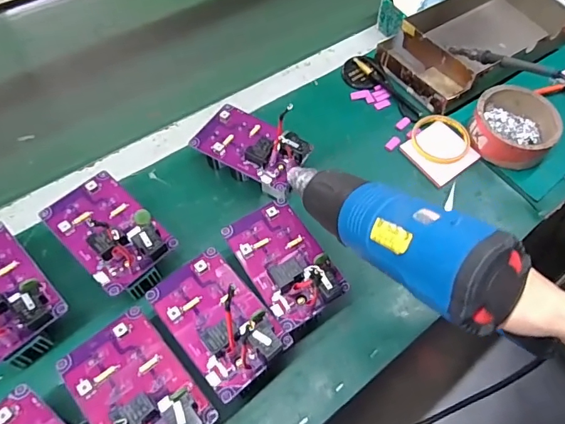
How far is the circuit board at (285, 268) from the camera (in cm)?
49.6
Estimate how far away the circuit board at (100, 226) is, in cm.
51.5
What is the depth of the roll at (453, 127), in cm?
67.3
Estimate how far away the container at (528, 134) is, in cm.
67.7
